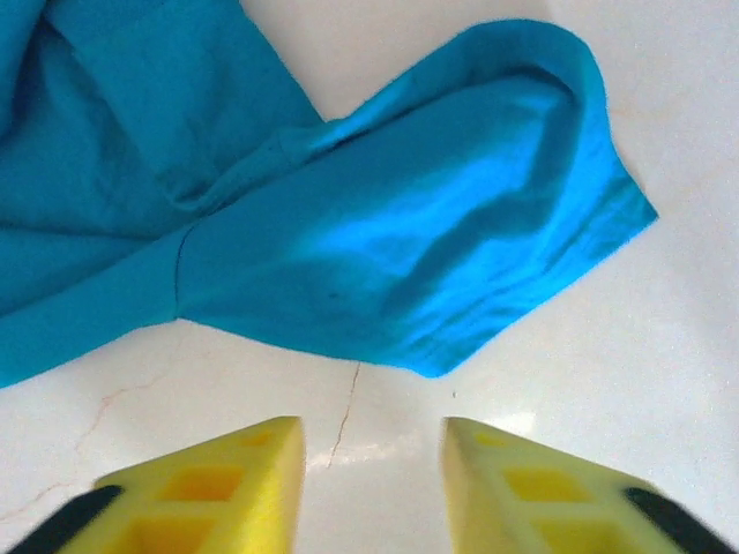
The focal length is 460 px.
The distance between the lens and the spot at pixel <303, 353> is 8 inches.
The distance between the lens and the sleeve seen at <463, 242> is 6 inches.
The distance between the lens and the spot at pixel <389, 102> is 6 inches.
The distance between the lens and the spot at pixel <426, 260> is 7 inches.
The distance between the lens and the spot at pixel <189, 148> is 7 inches.
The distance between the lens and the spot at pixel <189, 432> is 8 inches.
